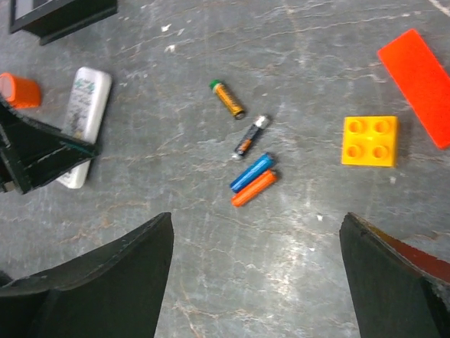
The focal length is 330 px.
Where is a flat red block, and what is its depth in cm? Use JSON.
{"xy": [428, 86], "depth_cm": 20.1}
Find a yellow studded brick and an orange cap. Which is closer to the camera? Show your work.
Yellow studded brick: pixel (370, 140), depth ≈ 21.0 cm
Orange cap: pixel (17, 90), depth ≈ 41.8 cm
Depths: 21.0 < 41.8
Closer: yellow studded brick
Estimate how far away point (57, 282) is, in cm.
7.4
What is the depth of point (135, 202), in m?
0.34
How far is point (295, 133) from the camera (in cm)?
25.7
